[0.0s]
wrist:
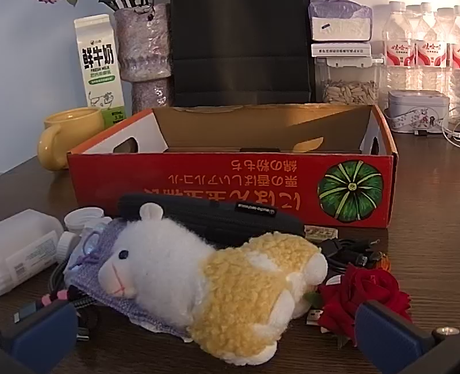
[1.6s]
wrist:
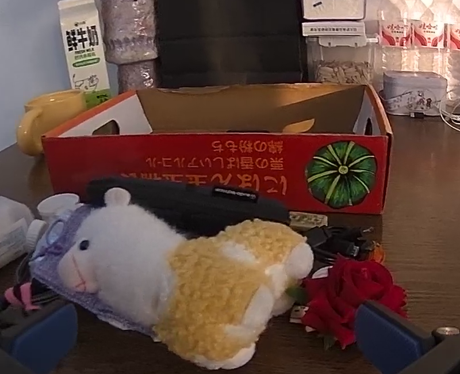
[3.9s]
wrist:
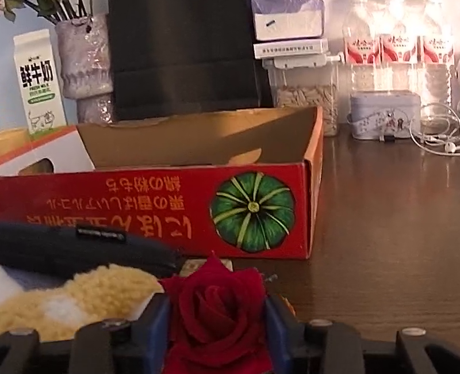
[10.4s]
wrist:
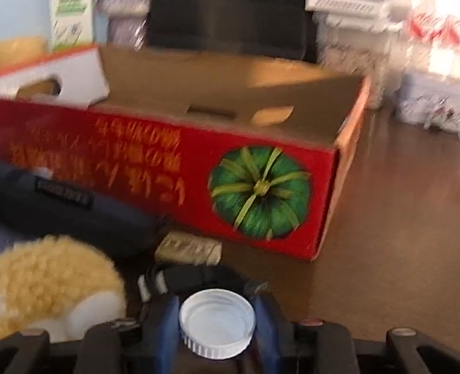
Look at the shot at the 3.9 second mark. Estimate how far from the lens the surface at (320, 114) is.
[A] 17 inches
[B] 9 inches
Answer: A
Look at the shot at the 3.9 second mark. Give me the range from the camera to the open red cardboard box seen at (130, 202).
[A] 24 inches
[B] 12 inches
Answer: B
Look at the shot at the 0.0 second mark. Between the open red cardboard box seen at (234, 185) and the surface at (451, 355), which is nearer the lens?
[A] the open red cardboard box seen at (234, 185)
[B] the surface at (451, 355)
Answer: B
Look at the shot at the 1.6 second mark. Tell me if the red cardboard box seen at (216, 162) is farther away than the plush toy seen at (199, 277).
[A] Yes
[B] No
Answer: A
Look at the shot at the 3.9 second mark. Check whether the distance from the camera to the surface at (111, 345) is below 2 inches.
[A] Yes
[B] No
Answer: B
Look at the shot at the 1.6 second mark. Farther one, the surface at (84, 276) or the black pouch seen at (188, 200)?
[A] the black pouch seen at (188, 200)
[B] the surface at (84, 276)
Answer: A
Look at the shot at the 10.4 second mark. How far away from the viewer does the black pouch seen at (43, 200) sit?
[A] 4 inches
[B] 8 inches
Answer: B
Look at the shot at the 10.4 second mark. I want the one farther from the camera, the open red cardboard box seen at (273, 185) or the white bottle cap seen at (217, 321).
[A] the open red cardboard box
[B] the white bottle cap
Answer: A
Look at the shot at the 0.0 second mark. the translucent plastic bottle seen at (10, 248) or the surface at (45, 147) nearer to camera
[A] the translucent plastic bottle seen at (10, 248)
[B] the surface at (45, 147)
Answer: A
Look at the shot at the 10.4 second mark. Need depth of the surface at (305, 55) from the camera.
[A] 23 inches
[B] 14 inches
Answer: A
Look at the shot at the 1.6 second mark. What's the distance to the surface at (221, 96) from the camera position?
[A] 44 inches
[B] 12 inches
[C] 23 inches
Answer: C
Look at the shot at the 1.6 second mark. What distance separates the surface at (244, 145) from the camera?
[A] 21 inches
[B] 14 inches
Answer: B
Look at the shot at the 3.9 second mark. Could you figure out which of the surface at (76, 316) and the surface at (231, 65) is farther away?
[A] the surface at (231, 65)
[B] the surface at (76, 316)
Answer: A
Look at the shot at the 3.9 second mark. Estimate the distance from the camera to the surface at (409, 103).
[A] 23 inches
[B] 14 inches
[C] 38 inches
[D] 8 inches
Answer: A
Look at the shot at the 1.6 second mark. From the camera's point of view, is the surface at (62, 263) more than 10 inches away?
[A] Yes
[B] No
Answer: B
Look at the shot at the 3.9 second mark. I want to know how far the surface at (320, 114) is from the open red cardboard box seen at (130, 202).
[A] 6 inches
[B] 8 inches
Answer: B
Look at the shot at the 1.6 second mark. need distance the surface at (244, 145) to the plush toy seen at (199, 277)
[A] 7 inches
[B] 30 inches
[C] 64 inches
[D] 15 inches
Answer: A
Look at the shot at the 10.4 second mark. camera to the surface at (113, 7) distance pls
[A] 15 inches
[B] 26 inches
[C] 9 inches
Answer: B
